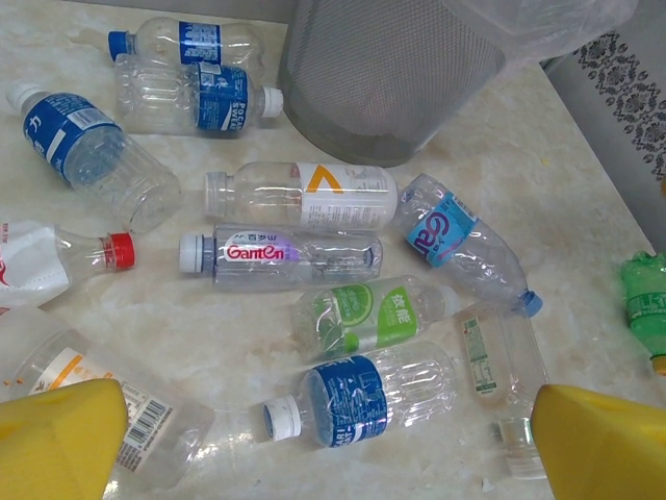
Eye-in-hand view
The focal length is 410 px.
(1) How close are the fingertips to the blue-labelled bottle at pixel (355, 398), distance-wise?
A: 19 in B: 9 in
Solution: B
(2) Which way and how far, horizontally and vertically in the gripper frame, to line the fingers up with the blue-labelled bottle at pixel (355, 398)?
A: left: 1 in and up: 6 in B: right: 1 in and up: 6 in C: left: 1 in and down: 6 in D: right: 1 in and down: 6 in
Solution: D
